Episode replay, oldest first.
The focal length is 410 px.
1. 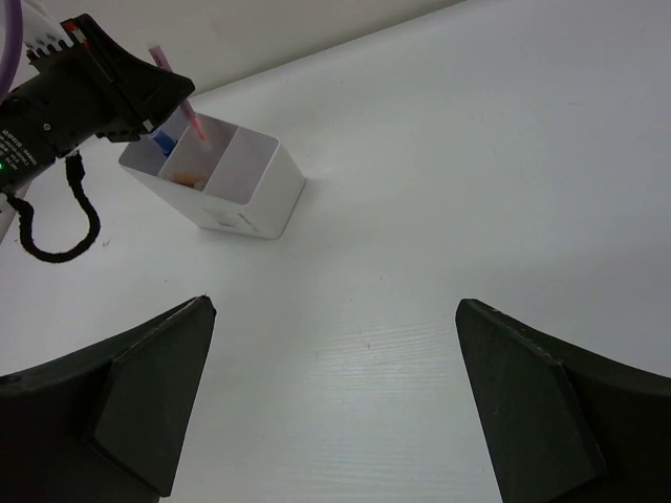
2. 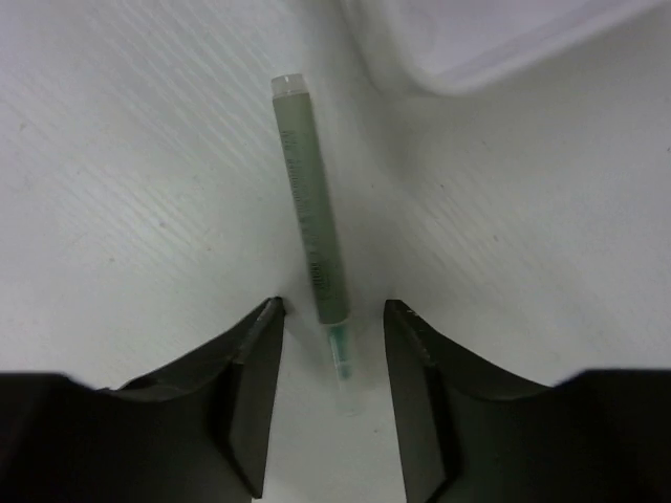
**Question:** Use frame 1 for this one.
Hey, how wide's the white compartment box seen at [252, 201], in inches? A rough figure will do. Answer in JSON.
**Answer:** {"answer_in": 5}

